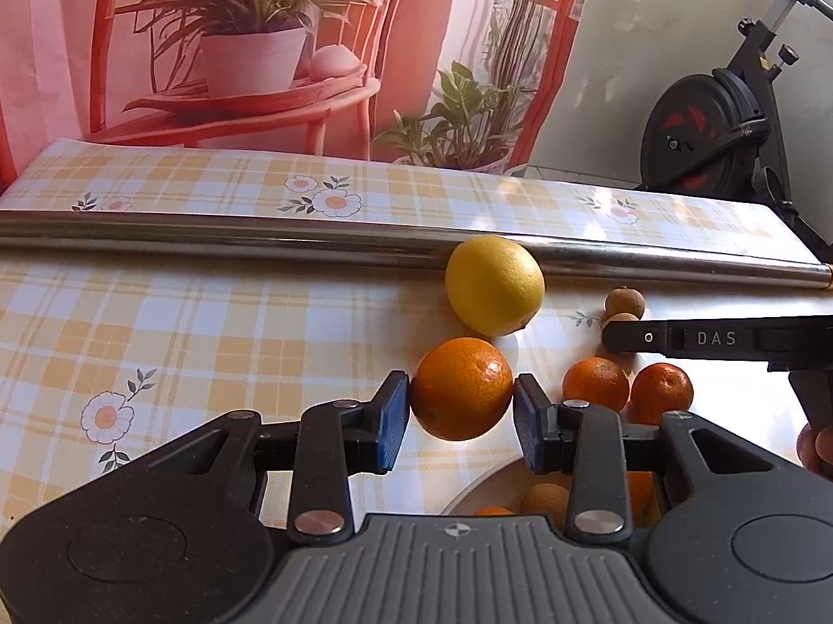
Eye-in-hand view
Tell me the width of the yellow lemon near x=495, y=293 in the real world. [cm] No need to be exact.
6 centimetres, roughly.

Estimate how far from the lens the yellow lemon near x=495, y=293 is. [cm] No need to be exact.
Approximately 26 centimetres.

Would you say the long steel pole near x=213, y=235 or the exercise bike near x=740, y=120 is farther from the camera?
The exercise bike, it's more distant.

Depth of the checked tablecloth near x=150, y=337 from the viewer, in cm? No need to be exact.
Around 23 centimetres.

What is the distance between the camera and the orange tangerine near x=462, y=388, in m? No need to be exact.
Looks like 0.14 metres.

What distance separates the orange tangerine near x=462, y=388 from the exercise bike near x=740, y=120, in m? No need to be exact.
~1.22 metres

